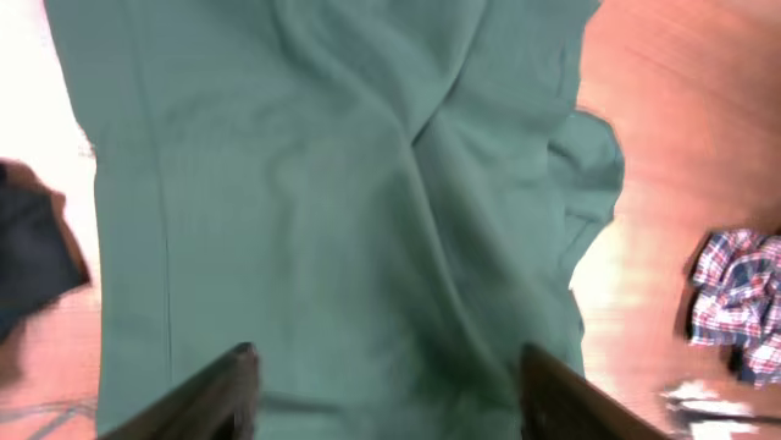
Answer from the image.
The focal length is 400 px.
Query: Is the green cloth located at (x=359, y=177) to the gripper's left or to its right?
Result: left
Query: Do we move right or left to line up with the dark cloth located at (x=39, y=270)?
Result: left
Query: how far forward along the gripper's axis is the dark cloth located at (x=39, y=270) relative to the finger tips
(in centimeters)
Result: 12.8 centimeters
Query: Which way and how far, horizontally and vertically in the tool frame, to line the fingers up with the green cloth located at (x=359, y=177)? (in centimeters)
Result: left by 2.6 centimeters and down by 4.1 centimeters
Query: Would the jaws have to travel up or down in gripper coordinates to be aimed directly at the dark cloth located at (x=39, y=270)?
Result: down
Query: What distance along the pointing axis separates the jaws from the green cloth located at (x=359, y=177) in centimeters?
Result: 24.2 centimeters
